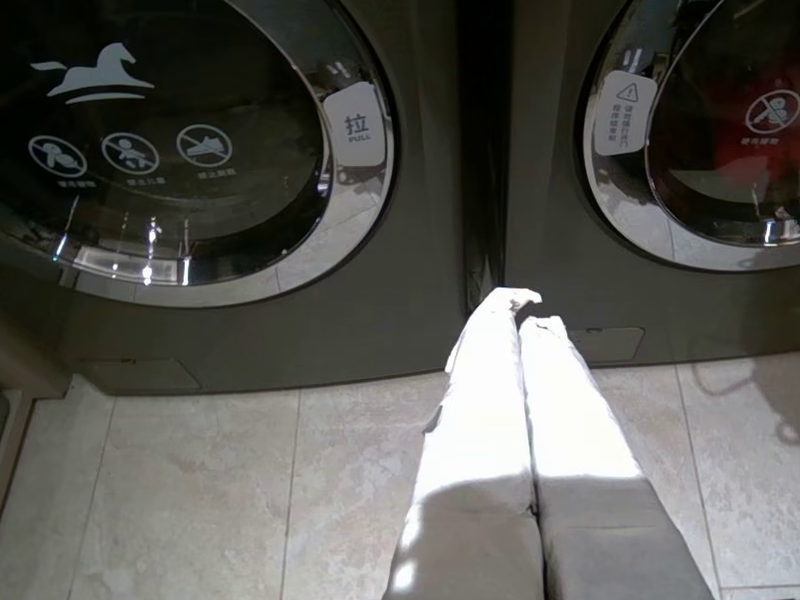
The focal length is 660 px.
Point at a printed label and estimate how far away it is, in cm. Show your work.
Pixel: (627, 97)
Opposite edges: (595, 109), (647, 121)
Size in pixels = √((647 - 595)² + (121 - 109)²) = 53 px
Real size ≈ 5.6 cm
Depth = focal length × real size / size in pixels = 660 × 5.6 / 53 = 69.7 cm
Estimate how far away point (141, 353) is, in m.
1.028
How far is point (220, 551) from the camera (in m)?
1.060
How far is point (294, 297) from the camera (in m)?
0.926
